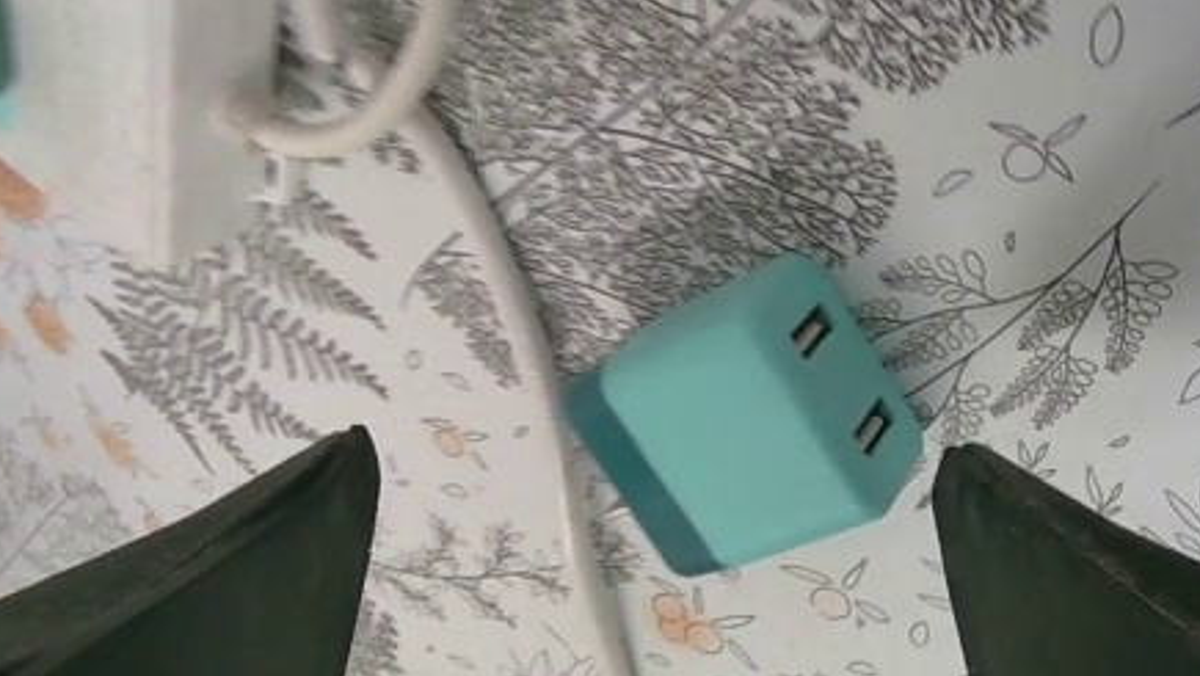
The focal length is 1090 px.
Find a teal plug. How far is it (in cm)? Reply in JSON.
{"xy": [751, 426], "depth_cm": 16.1}
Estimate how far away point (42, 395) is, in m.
0.352
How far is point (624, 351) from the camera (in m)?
0.176
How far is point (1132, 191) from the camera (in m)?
0.144
